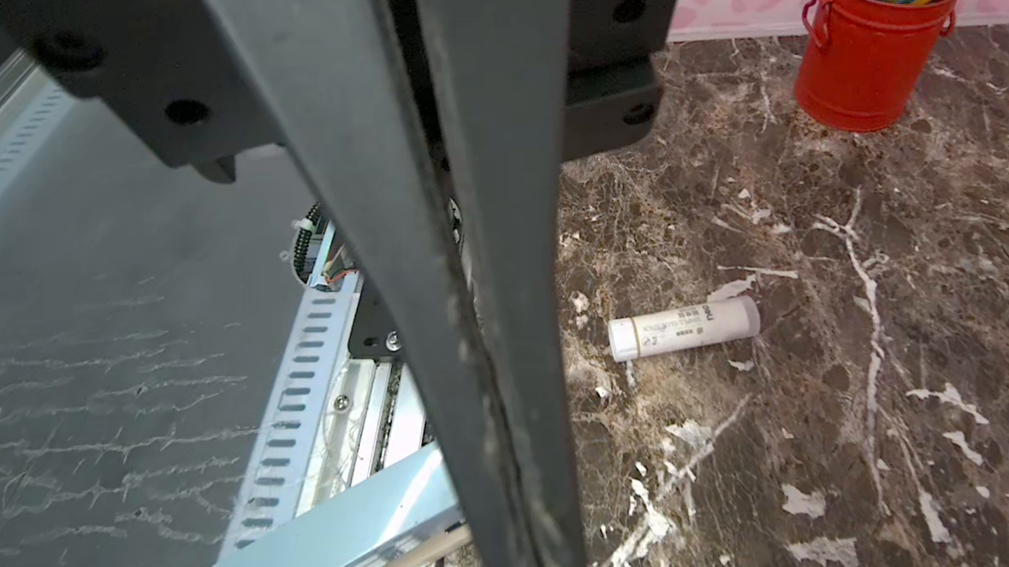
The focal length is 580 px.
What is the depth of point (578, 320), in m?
0.409
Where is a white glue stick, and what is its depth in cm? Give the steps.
Location: (718, 321)
Opposite edges: (609, 342), (758, 313)
Size in the image = sqrt((758 - 609)^2 + (342 - 313)^2) = 152 px
Actual size: about 9.9 cm
Depth = focal length * actual size / size in the image = 580 * 9.9 / 152 = 37.8 cm
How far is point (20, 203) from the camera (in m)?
0.525
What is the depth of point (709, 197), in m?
0.466
